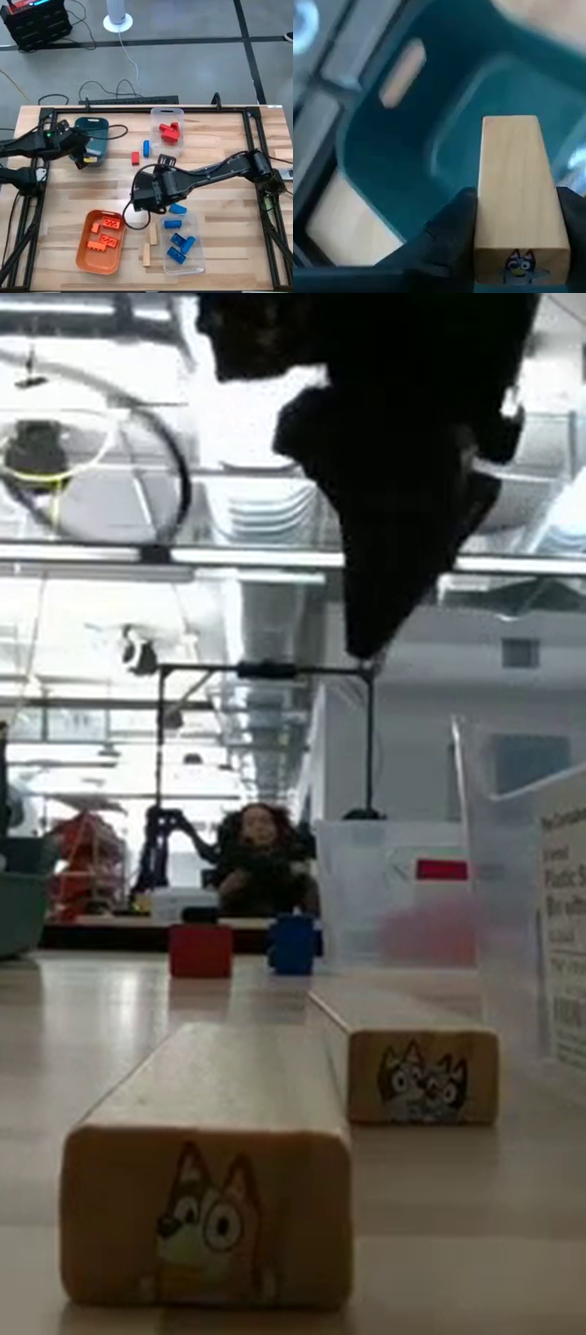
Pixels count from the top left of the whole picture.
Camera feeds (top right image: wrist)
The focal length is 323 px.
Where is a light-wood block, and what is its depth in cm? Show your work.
Pixel: (516, 181)
Endpoints: (478, 200), (558, 200)
Apparent size = 558 - 478 = 80 px
Physical size ≈ 2.3 cm
Distance = focal length * physical size / apparent size = 323 * 2.3 / 80 = 9.3 cm
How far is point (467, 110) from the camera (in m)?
0.262
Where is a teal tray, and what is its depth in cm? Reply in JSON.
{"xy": [460, 136], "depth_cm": 26.1}
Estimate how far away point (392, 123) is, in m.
0.245
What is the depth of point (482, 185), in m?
0.100
